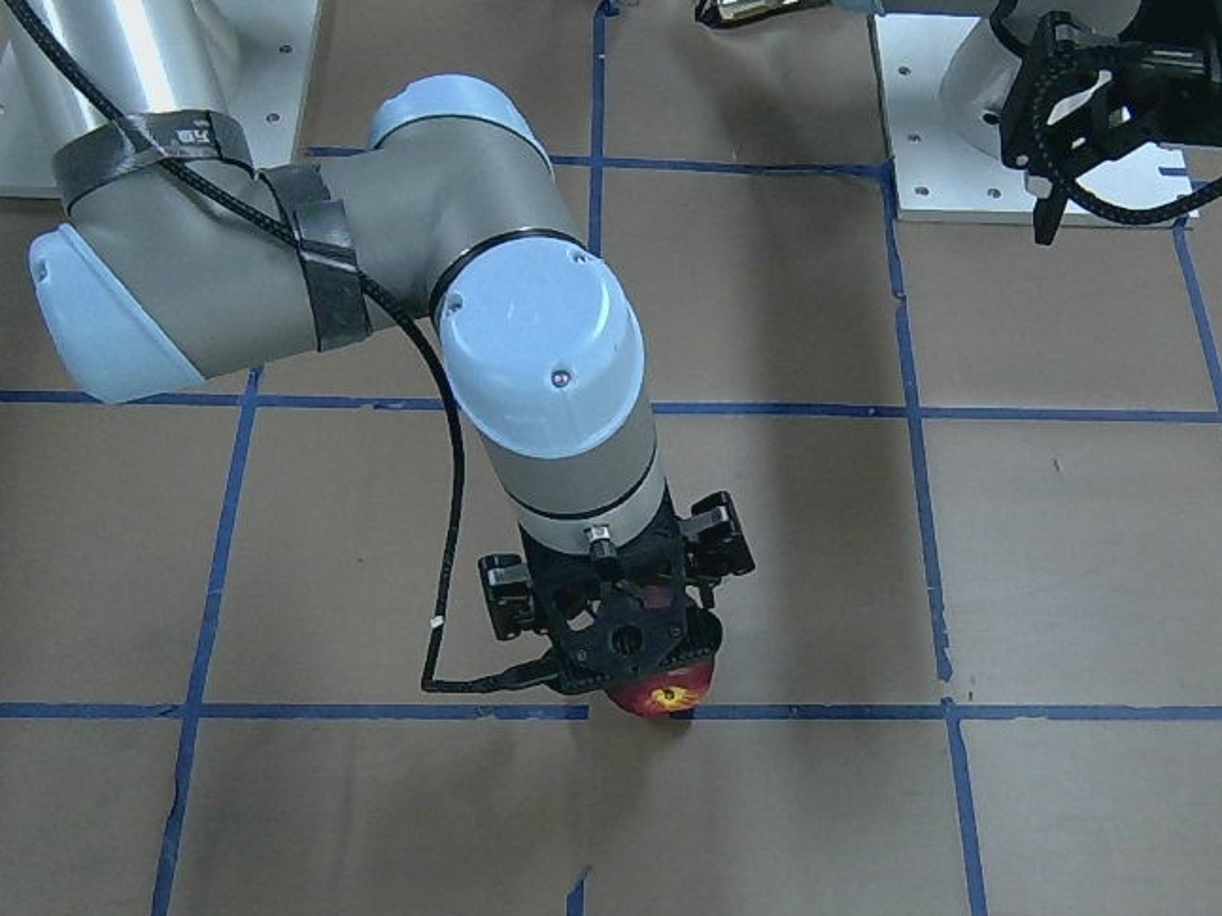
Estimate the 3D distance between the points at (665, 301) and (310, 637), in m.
0.374
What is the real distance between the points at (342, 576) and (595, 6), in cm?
58.9
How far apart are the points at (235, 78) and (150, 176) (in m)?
0.622
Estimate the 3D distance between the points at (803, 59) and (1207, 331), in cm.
42.0
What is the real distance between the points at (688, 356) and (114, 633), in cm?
44.7
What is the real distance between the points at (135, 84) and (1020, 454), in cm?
65.2
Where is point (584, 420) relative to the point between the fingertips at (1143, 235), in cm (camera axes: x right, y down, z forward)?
-24.4, 8.8, -6.8
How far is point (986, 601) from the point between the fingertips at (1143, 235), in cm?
36.9
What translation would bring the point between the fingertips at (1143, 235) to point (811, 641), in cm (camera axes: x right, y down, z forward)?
-12.1, 20.9, 29.7
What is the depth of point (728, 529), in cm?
70.1
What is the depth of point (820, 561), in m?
0.912
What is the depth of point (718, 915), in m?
0.794
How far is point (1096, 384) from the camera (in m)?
1.002
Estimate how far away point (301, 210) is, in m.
0.544
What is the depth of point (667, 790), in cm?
82.9
